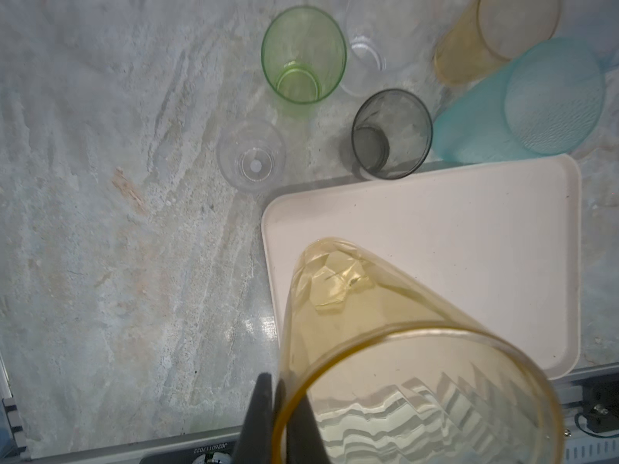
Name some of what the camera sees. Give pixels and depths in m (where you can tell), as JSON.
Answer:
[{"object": "tall amber tumbler", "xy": [401, 321]}, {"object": "pale beige-pink tray", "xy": [441, 225], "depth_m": 0.333}, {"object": "small clear tumbler", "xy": [250, 161]}]

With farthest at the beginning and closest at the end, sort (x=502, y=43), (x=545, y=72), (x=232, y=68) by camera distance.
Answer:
(x=232, y=68)
(x=502, y=43)
(x=545, y=72)

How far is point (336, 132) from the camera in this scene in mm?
309

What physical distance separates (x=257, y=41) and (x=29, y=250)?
34.9 cm

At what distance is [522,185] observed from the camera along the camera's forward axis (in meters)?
0.34

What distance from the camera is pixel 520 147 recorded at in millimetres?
222

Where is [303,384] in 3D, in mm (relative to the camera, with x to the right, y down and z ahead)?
(-2, 35, 63)

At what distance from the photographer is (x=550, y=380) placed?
364 millimetres

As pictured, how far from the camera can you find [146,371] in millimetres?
308

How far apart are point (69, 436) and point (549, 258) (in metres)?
0.65

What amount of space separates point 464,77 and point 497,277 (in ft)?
0.74

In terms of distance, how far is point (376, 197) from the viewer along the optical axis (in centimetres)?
31.9

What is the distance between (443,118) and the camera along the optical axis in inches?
12.00

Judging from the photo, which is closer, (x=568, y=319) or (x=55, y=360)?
(x=55, y=360)

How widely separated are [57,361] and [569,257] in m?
0.65

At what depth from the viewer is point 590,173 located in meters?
0.35

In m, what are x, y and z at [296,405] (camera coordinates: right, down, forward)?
(-0.004, 0.047, 0.074)

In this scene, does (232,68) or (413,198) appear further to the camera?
(413,198)
